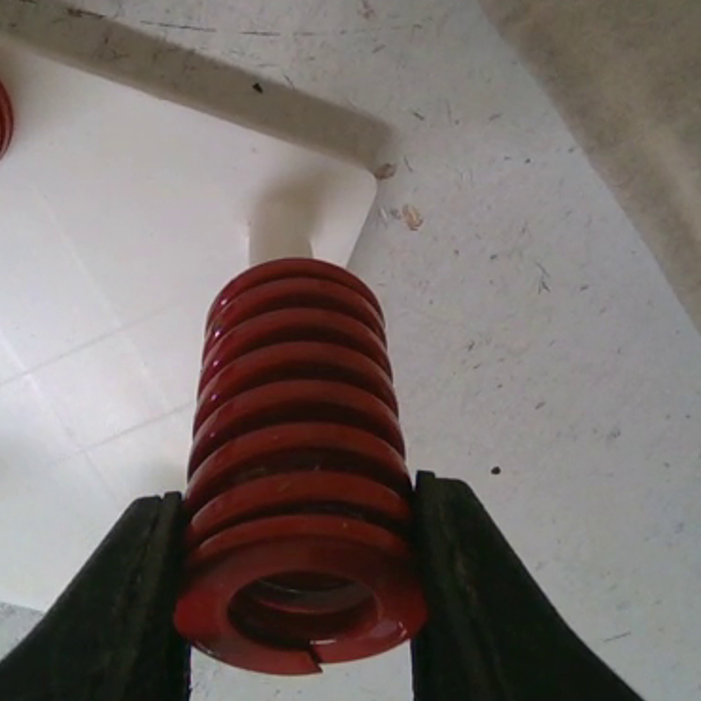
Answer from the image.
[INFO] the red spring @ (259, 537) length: 5.7 centimeters
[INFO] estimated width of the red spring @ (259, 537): 2.7 centimeters
